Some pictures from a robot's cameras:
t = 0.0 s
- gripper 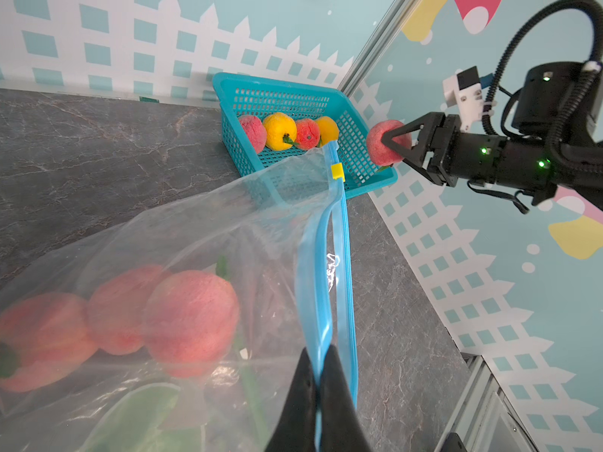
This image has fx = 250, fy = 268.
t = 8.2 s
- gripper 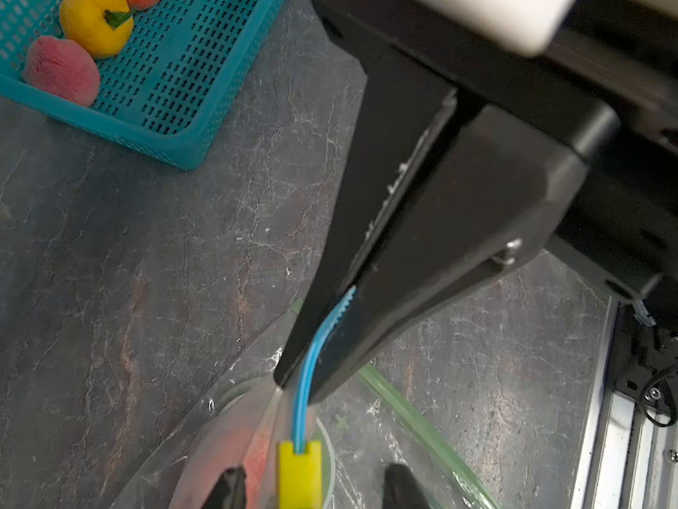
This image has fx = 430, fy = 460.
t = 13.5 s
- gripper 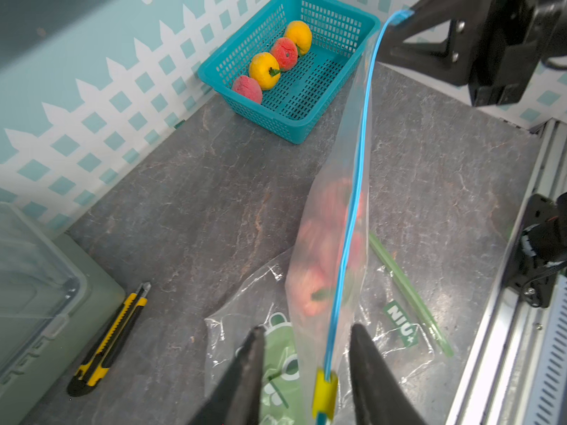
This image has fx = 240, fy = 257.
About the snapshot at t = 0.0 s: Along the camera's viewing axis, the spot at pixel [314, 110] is 61.3 centimetres out.
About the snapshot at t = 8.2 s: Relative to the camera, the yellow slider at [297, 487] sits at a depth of 8.7 centimetres.
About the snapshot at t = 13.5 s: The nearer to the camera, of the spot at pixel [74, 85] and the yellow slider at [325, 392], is the yellow slider at [325, 392].
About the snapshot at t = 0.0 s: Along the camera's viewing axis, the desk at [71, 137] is 36.5 centimetres out.
